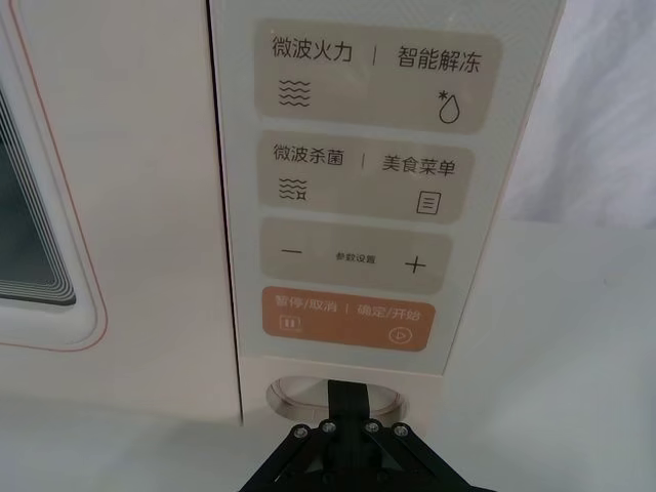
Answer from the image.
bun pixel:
not in view
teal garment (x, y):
teal garment not visible
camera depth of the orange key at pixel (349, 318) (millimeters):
138
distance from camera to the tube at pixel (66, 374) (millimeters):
not found
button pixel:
(385, 403)
